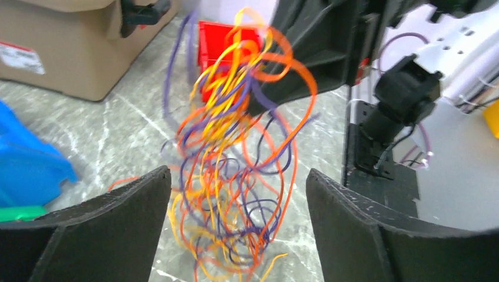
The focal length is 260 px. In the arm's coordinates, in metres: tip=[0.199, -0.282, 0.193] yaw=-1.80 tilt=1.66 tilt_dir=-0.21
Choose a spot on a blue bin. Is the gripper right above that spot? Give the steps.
Blue bin: at (35, 167)
Where the gripper would land: (212, 271)
Offset right in the picture ≈ -0.180 m
Offset up in the picture ≈ 0.055 m
Picture right, in the arm's axes = (cos(yaw), sin(yaw)) = (cos(-1.80), sin(-1.80)) = (-0.227, -0.974)
Picture up, in the arm's axes = (-sin(yaw), cos(yaw)) = (0.974, -0.227)
Move = offset right * picture right + offset up * picture up = -0.180 * (-0.227, -0.974) + 0.055 * (0.974, -0.227) = (0.094, 0.163) m
Target = tip + move = (0.199, -0.282) + (0.094, 0.163) = (0.293, -0.119) m
Distance to move = sqrt(0.094^2 + 0.163^2) = 0.188 m
Lined up (within 0.02 m)? 0.188 >= 0.02, so no
